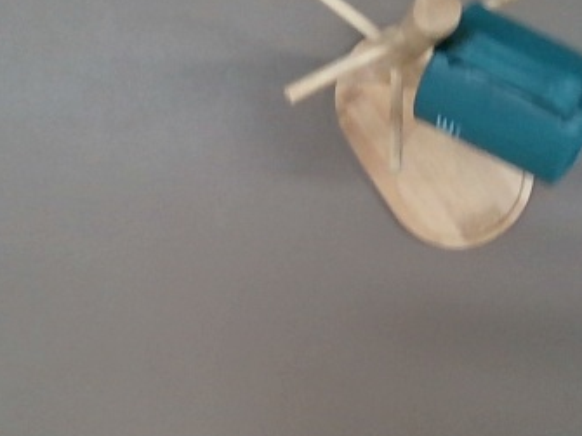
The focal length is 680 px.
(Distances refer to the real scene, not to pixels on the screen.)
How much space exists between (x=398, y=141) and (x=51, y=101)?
0.329 meters

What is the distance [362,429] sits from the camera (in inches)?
26.19

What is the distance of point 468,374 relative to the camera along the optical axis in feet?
2.147

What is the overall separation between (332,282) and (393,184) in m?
0.110

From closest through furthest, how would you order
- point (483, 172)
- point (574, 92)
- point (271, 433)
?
point (574, 92)
point (483, 172)
point (271, 433)

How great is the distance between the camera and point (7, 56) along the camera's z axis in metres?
0.644

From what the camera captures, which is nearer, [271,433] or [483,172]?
[483,172]

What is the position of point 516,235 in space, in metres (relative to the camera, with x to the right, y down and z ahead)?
(0.215, 0.017, 0.638)

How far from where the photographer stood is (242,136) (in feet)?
2.104

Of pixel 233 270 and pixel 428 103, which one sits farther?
pixel 233 270

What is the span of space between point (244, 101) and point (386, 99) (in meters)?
0.132

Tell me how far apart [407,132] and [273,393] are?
0.286m

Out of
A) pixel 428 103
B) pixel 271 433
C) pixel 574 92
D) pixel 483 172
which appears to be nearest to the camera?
pixel 574 92

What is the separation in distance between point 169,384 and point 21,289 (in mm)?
174

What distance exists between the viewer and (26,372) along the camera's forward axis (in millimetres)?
676

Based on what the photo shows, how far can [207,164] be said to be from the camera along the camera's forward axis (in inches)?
25.41

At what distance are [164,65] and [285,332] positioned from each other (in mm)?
280

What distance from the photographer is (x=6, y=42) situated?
64.3 cm

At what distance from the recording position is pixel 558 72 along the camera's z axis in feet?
1.163

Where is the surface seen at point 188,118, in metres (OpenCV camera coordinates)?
(-0.097, -0.093, 0.642)

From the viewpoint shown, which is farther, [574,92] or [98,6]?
[98,6]

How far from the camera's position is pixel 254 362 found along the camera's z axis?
2.176ft

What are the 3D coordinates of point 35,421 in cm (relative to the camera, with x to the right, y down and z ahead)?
(-26.1, 20.8, 68.1)
